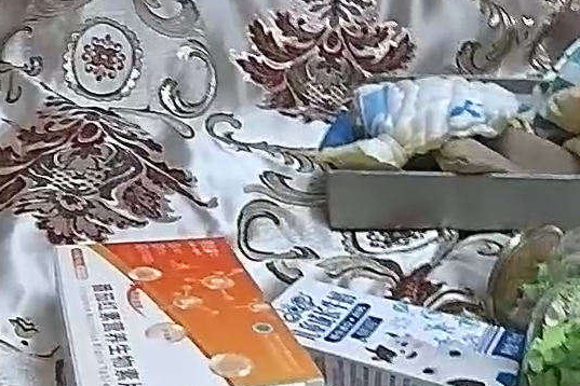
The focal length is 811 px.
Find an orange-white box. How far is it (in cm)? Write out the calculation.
Pixel: (186, 359)
Edges: (74, 385), (308, 353)
Apparent size = sqrt((308 - 74)^2 + (385 - 353)^2) = 236 px
Real size: about 7.6 cm
Distance from the camera = focal length * real size / apparent size = 811 * 7.6 / 236 = 26.1 cm
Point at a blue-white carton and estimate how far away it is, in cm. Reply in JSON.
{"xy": [400, 369], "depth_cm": 30.9}
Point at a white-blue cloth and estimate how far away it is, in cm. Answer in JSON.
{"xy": [433, 110], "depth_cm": 50.1}
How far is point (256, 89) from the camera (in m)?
0.68
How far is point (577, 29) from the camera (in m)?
0.82
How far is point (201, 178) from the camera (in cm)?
52.3
